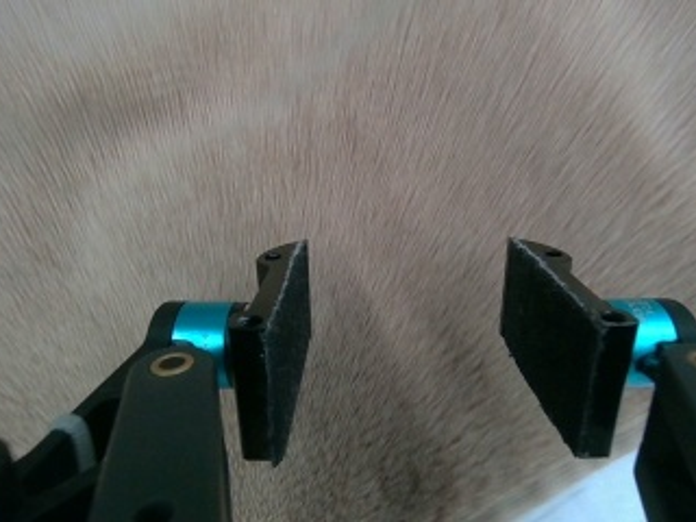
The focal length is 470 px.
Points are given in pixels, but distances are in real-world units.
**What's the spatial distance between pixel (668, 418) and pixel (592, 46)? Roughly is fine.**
6 inches.

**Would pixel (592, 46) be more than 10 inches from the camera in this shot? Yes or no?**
No.

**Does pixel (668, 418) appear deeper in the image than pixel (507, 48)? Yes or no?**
No.

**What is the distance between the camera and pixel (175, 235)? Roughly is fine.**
7 inches.

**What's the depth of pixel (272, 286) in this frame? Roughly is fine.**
4 inches.

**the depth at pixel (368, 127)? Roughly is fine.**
7 inches.

